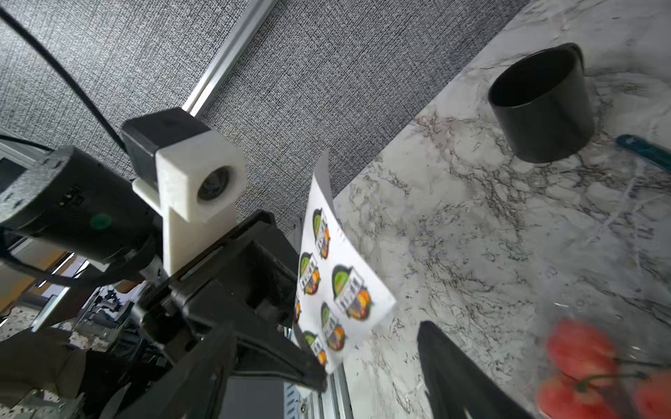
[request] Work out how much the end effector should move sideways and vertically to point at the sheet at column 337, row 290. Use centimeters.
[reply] Right 0.3 centimetres / up 1.9 centimetres
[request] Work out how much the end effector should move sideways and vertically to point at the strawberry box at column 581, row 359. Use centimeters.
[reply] Right 19.1 centimetres / down 9.0 centimetres
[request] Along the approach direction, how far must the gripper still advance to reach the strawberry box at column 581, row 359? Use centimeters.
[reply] 4.9 centimetres
